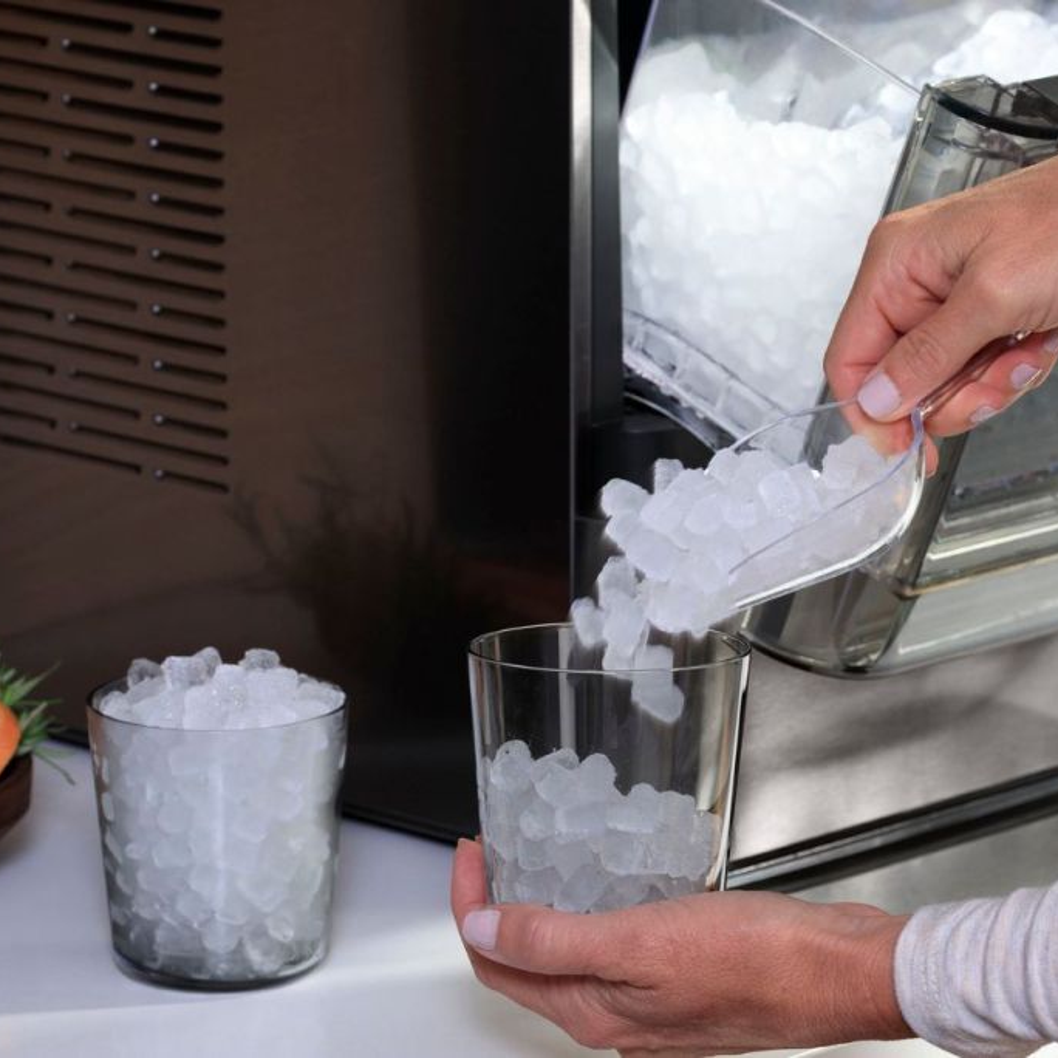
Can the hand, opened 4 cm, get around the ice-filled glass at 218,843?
Nope
